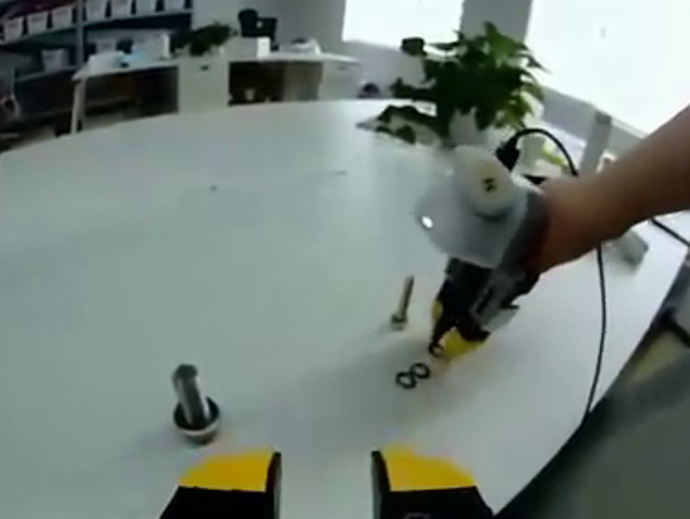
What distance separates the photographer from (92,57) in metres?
2.327

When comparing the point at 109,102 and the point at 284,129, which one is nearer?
the point at 284,129

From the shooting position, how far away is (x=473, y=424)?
0.301 meters

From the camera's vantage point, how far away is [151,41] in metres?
2.565

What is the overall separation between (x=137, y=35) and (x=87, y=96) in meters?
1.070

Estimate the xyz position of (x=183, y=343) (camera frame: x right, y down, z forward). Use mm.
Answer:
(-151, 77, 336)

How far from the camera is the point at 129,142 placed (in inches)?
31.11

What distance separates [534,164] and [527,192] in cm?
89.0

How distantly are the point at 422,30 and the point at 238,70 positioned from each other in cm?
171.4

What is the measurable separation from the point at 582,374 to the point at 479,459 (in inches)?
7.09

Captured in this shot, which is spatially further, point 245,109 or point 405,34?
point 405,34

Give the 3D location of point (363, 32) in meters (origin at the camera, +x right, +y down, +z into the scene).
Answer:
(0.225, -2.403, 3.622)

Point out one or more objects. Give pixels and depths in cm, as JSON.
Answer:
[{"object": "worktop", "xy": [170, 254], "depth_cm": 44.5}]

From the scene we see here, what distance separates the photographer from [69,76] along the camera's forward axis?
353.2 cm

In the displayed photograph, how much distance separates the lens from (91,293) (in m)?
0.368

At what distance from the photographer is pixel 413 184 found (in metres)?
0.722

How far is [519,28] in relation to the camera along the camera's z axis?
2322 millimetres
